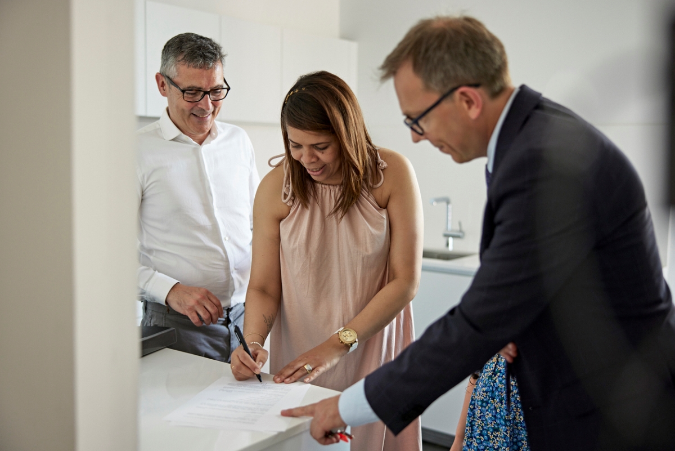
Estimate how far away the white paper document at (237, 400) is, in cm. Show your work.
Edges: (164, 418), (310, 385)
Actual span ≈ 29.5 cm
Span in pixels = √((310 − 164)² + (418 − 385)²) = 150 px
Focal length ≈ 580 px
Distance = focal length × actual span / span in pixels = 580 × 29.5 / 150 = 114.1 cm
